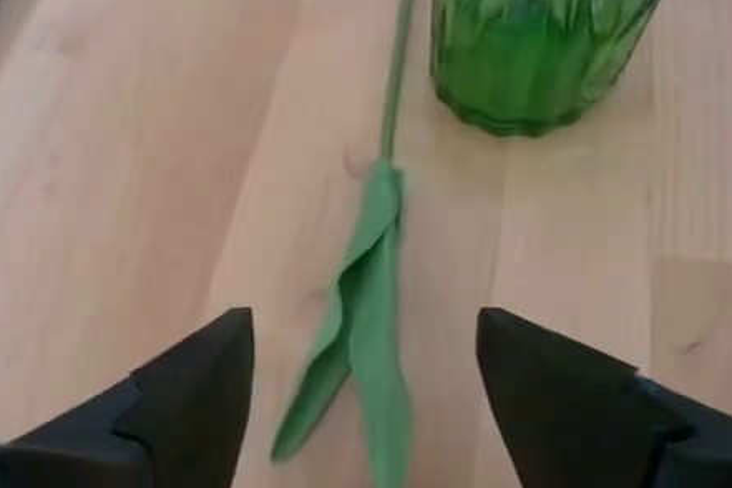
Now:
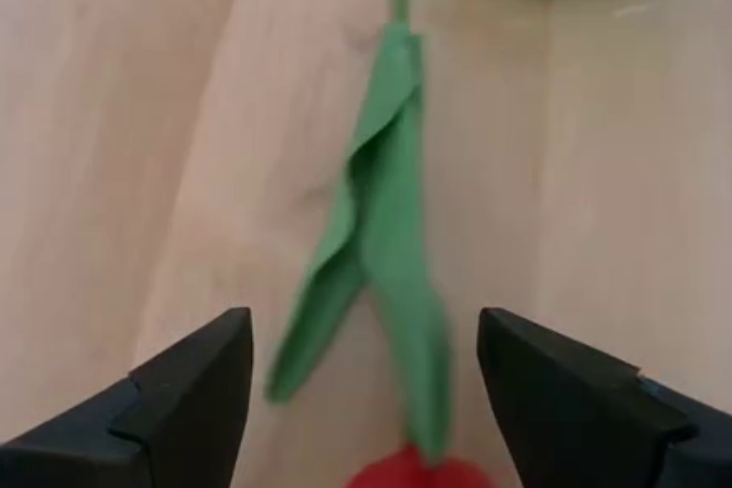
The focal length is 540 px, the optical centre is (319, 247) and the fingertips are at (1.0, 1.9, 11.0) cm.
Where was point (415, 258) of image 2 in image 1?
[390, 354]
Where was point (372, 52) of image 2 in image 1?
[364, 182]
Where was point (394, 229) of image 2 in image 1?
[375, 330]
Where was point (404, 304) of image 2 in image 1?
[378, 389]
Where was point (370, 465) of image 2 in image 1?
out of view
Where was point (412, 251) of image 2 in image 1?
[388, 348]
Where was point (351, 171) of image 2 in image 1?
[341, 278]
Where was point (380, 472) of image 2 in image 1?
out of view
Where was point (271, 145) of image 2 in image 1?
[284, 253]
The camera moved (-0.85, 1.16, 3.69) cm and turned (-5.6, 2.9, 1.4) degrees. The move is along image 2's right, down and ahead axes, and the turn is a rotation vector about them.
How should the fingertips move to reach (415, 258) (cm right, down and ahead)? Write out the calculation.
In image 1: (390, 354)
Lens distortion: small
Without the rotation = (390, 354) rotated by (5.6, -2.9, -1.4) degrees = (363, 298)
Disparity in x = 363 - 415 = -52 px
Pixels from centre = 363 - 319 = 44 px
Depth = (focal length · move right - pixels from centre · move ahead) / disparity = (540 · (-0.85) - 44 · 3.69) / (-52) = (-459 - 162.36) / (-52) = -621.36 / (-52) = 11.9 cm
Right of the camera = (x - centre x) · depth / focal length = (415 - 319) · 11.9 / 540 = 2.1 cm
Down from the camera = (y - centre y) · depth / focal length = (258 - 247) · 11.9 / 540 = 0.2 cm
Offset = (right, down, depth) - fingertips = (2.1, 0.2, 11.9) - (1.0, 1.9, 11.0) = (1.1, -1.7, 0.9) cm
Would closing now pinch that exact spot? maybe
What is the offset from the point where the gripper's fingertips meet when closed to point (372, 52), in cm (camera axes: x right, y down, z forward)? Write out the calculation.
In image 1: (364, 182)
Lens distortion: small
Without the rotation = (364, 182) rotated by (5.6, -2.9, -1.4) degrees = (335, 127)
Disparity in y = 127 - 52 = 75 px
Pixels from centre = 127 - 247 = -120 px
Depth = (focal length · move down - pixels from centre · move ahead) / disparity = (540 · 1.16 - (-120) · 3.69) / 75 = (626.4 - (-442.8)) / 75 = 1069.2 / 75 = 14.3 cm
Right of the camera = (x - centre x) · depth / focal length = (372 - 319) · 14.3 / 540 = 1.4 cm
Down from the camera = (y - centre y) · depth / focal length = (52 - 247) · 14.3 / 540 = -5.2 cm
Offset = (right, down, depth) - fingertips = (1.4, -5.2, 14.3) - (1.0, 1.9, 11.0) = (0.4, -7.1, 3.3) cm
Would closing now pinch that exact spot? no
